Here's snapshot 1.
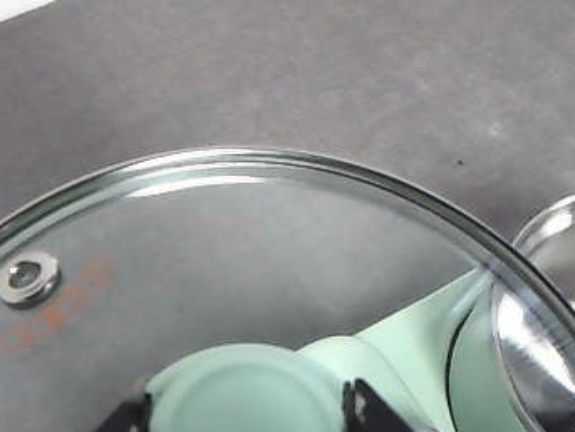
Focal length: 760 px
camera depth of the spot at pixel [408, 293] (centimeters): 43.9
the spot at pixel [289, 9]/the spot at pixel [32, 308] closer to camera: spot at pixel [32, 308]
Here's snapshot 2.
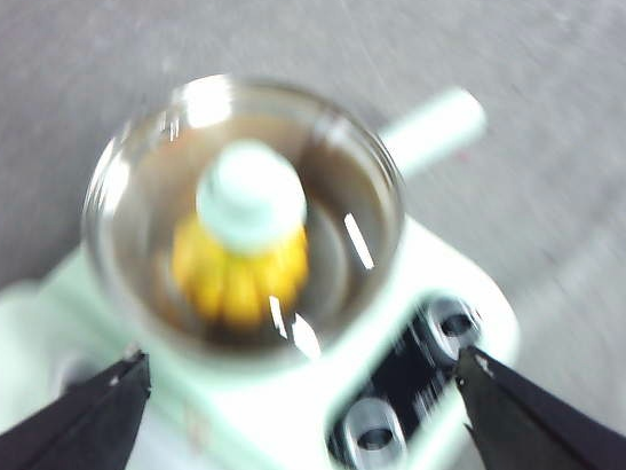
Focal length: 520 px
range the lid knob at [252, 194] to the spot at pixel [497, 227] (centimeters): 26.9
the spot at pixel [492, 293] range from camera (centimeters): 34.3
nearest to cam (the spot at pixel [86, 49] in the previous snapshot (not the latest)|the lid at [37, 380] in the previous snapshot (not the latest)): lid at [37, 380] in the previous snapshot (not the latest)
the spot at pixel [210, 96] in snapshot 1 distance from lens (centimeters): 56.5
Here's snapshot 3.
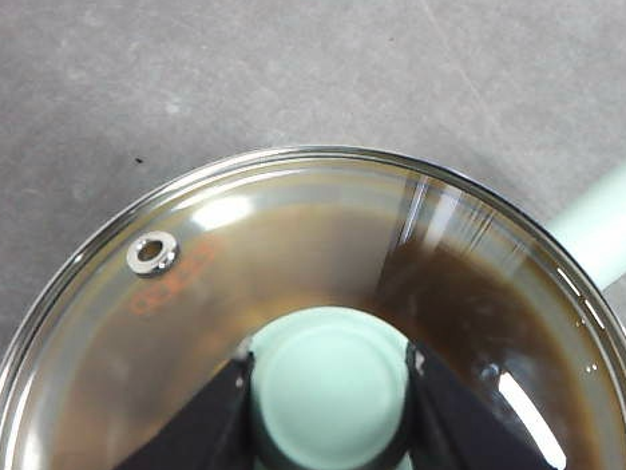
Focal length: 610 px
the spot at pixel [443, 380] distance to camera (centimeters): 10.2
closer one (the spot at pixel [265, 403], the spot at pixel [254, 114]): spot at pixel [265, 403]
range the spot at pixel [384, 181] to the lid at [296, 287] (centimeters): 4.1
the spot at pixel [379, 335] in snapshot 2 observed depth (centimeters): 32.6
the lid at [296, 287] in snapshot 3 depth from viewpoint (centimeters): 17.1
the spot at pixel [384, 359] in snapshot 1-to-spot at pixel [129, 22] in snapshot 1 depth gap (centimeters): 20.7
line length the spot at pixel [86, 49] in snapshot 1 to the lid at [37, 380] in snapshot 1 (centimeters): 47.1
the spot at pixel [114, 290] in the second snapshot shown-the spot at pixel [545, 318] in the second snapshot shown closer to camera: spot at pixel [114, 290] in the second snapshot shown
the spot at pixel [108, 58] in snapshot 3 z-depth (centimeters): 36.7
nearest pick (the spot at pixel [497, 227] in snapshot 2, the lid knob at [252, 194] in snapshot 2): lid knob at [252, 194] in snapshot 2
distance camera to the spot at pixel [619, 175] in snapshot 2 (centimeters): 44.8
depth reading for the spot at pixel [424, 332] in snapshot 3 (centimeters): 17.2
